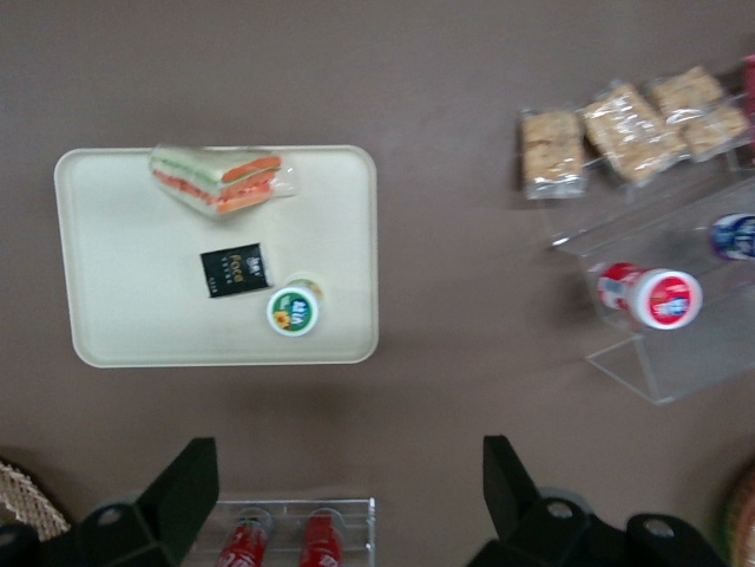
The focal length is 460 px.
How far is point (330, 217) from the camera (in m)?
0.558
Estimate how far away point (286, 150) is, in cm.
54.4
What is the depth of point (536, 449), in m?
0.610
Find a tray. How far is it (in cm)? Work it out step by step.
Location: (143, 310)
Edges: (64, 258), (375, 253)
Size in pixels = sqrt((375 - 64)^2 + (258 - 253)^2) = 311 px
Actual size ≈ 38.5 cm
Depth = focal length * actual size / size in pixels = 460 * 38.5 / 311 = 56.9 cm
